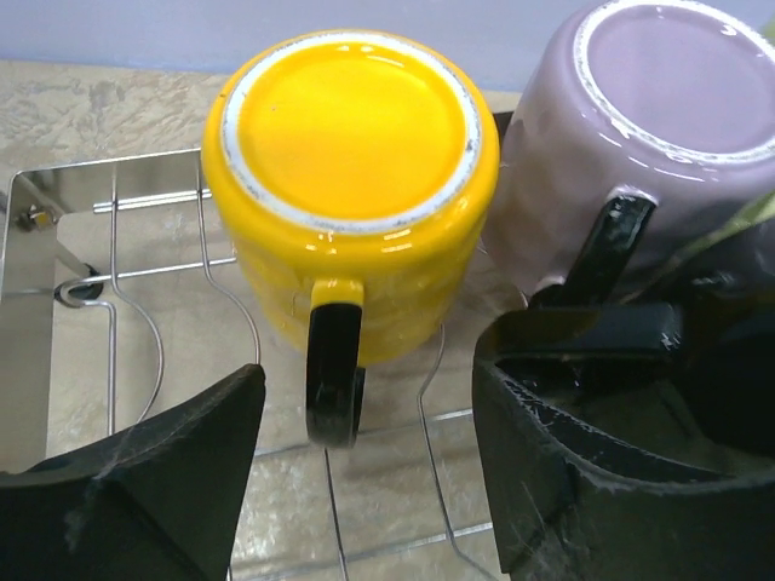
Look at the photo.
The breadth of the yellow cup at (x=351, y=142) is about 76 mm.
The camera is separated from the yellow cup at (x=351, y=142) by 124 mm.
